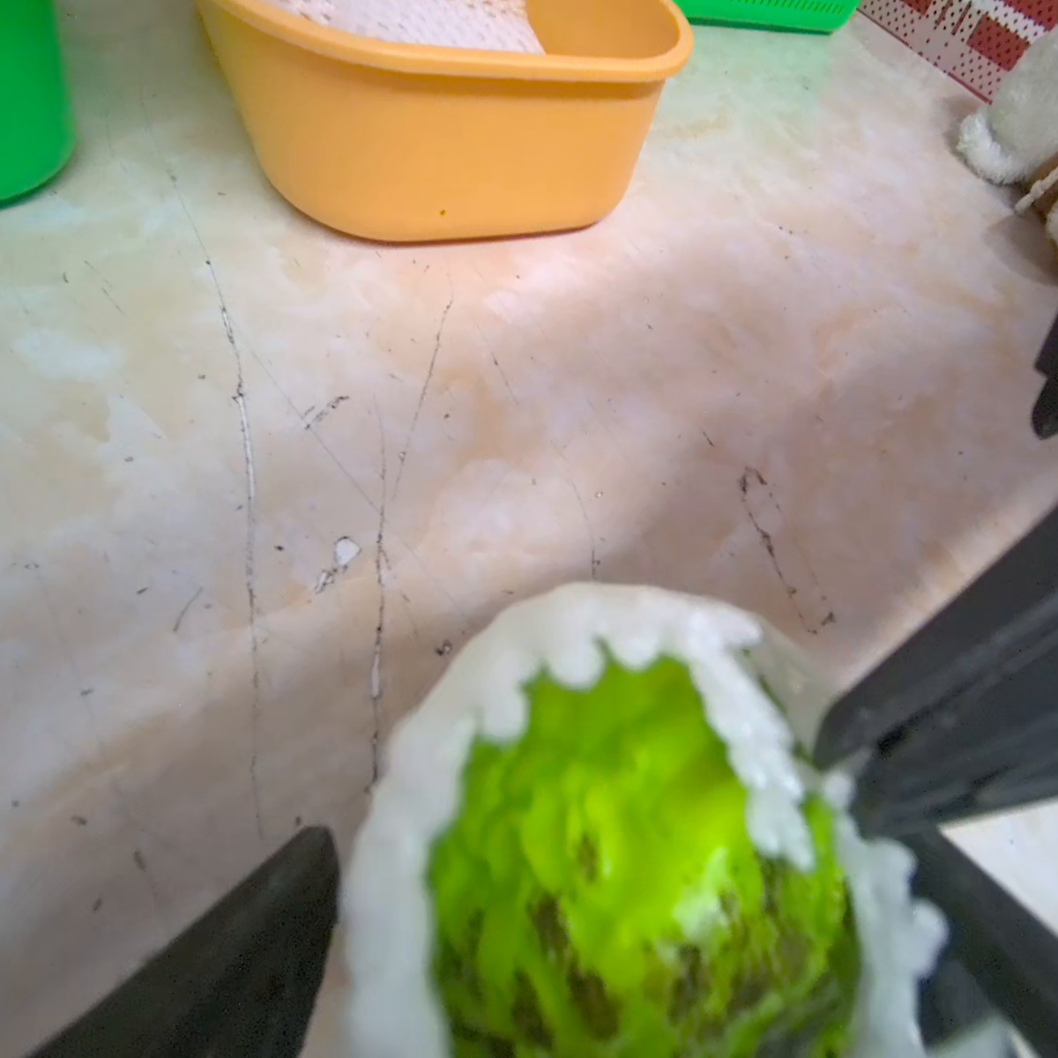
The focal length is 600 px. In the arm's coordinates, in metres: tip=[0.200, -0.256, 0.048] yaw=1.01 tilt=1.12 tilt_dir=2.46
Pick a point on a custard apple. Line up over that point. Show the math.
Custard apple: pixel (636, 869)
Going straight down, the gripper lands at: (612, 859)
Offset right in the image ≈ -0.006 m, ignoring height (the point only appears right of the landing spot because of the viewpoint)
Offset up in the image ≈ -0.006 m
Image right, in the arm's axes = (cos(yaw), sin(yaw)) = (cos(1.01), sin(1.01)) = (0.532, 0.847)
Image up, in the arm's axes = (-sin(yaw), cos(yaw)) = (-0.847, 0.532)
Move = offset right × image right + offset up × image up = -0.006 × (0.532, 0.847) + (-0.006) × (-0.847, 0.532) = (0.002, -0.008) m
New position = tip + move = (0.200, -0.256) + (0.002, -0.008) = (0.202, -0.264) m
Distance to move = √(0.002² + (-0.008)²) = 0.008 m
Lined up before moving (within 0.02 m)? 0.008 < 0.02, so yes
